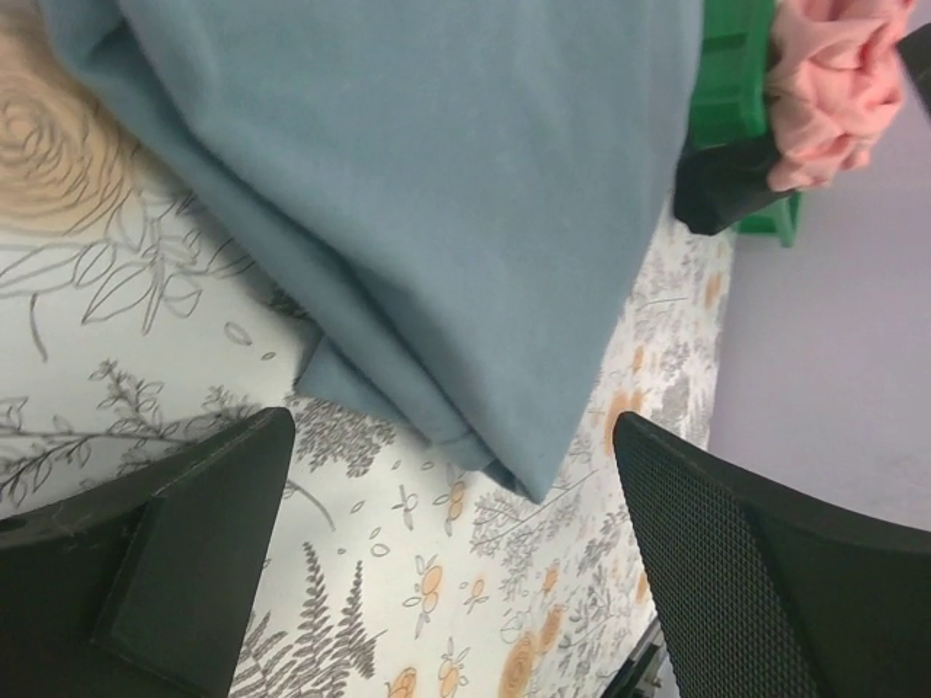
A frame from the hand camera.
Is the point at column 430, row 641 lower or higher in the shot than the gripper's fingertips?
Lower
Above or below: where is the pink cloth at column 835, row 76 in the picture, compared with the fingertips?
Above
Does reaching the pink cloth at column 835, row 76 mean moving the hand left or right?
Right
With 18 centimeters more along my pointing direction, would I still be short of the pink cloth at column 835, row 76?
Yes
